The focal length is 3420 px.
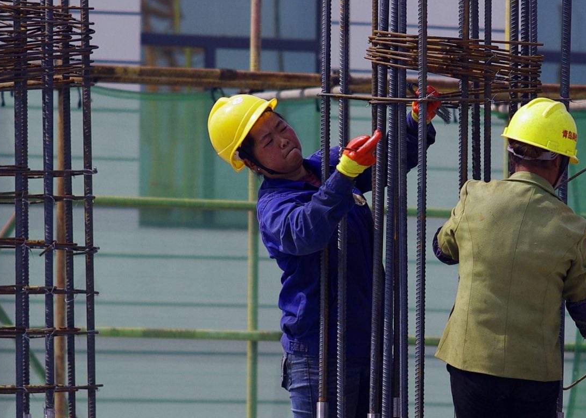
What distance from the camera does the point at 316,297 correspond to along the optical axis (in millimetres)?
14707

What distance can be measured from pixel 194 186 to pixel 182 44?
9641 millimetres

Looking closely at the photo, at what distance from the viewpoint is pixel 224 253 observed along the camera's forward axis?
26698 mm

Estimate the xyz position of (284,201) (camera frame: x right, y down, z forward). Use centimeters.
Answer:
(-4, -3, 1450)

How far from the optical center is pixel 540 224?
43.5 ft

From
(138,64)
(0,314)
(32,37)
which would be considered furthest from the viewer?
(138,64)

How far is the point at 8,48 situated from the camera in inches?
641

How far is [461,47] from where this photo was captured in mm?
13706

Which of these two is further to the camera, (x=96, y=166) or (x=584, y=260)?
(x=96, y=166)

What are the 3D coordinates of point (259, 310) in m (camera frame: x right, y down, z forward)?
(-0.26, 0.80, 26.80)

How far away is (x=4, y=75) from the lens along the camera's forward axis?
16.3 meters

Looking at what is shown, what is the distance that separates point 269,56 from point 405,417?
23.0 meters

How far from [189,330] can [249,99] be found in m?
11.3

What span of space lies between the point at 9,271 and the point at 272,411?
2.31 m

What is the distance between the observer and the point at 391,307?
13670 millimetres

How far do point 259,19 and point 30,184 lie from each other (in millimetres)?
2674

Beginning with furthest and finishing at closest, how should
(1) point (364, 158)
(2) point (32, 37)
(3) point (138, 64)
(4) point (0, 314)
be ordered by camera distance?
(3) point (138, 64) → (4) point (0, 314) → (2) point (32, 37) → (1) point (364, 158)

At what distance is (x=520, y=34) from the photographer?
575 inches

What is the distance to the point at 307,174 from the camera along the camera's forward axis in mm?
15193

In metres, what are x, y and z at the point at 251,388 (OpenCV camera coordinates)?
(-0.32, 1.38, 26.30)

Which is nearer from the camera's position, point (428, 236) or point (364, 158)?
point (364, 158)

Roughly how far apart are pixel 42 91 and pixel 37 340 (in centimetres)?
1110
